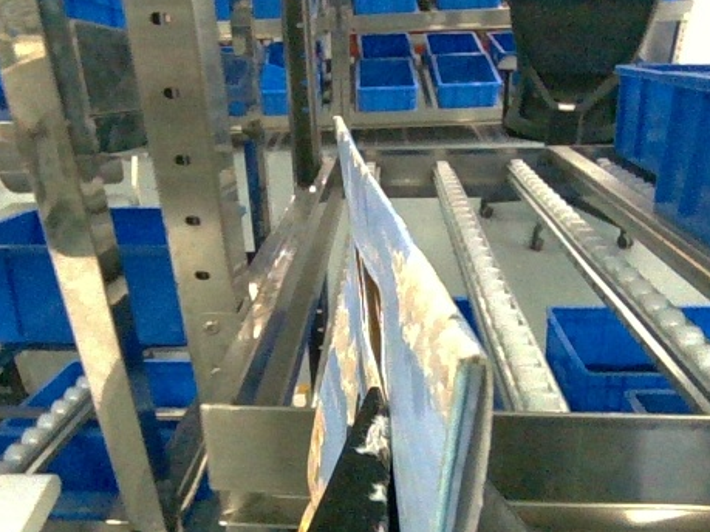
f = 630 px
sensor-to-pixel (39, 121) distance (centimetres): 40.0
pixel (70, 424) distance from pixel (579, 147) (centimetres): 104.8
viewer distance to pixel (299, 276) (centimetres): 67.3
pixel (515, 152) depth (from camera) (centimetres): 126.4
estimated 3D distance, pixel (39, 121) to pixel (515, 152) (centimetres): 102.1
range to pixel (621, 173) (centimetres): 109.5
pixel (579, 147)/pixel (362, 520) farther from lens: pixel (579, 147)
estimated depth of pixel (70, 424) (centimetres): 78.8
